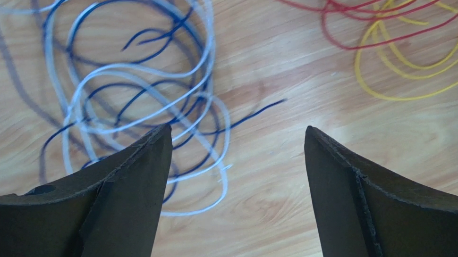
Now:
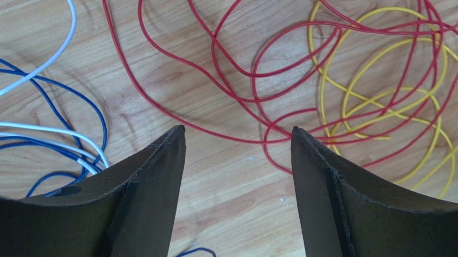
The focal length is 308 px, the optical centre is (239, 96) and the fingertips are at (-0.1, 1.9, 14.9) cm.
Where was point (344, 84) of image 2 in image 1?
out of view
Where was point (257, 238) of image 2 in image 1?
[310, 110]
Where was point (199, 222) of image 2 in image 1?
[262, 88]
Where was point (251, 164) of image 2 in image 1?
[311, 36]
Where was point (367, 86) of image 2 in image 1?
out of view
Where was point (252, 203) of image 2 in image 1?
[309, 74]
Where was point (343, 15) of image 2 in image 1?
out of view
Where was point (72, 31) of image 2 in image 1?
out of view
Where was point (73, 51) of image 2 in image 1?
out of view
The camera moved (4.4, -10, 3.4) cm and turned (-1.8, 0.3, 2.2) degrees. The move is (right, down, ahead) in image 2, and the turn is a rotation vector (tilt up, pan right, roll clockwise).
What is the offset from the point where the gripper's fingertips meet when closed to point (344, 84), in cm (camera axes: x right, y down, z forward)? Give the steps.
Match in image 1: out of view, so can't triangulate
Depth ≈ 19.5 cm
Right of the camera = (x - centre x) * depth / focal length = (344 - 239) * 19.5 / 308 = 6.6 cm
Down from the camera = (y - centre y) * depth / focal length = (84 - 96) * 19.5 / 308 = -0.8 cm
From the fingertips = (right, down, depth) - fingertips = (6.6, -0.8, 19.5) - (-0.1, 1.9, 14.9) = (6.7, -2.7, 4.6) cm
Between the fingers? no
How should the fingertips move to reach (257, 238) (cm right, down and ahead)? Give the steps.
Match in image 1: (310, 110)
Lens distortion: small
Corrected for the turn = (310, 110) rotated by (1.8, -0.3, -2.2) degrees = (309, 98)
Disparity in y = 98 - 238 = -140 px
Pixels from centre = 98 - 96 = 2 px
Depth = (focal length * move down - pixels from centre * move ahead) / disparity = (308 * (-10) - 2 * 3.4) / (-140) = (-3080 - 6.8) / (-140) = -3086.8 / (-140) = 22.0 cm
Right of the camera = (x - centre x) * depth / focal length = (257 - 239) * 22.0 / 308 = 1.3 cm
Down from the camera = (y - centre y) * depth / focal length = (238 - 96) * 22.0 / 308 = 10.1 cm
From the fingertips = (right, down, depth) - fingertips = (1.3, 10.1, 22.0) - (-0.1, 1.9, 14.9) = (1.4, 8.2, 7.1) cm
Between the fingers? no
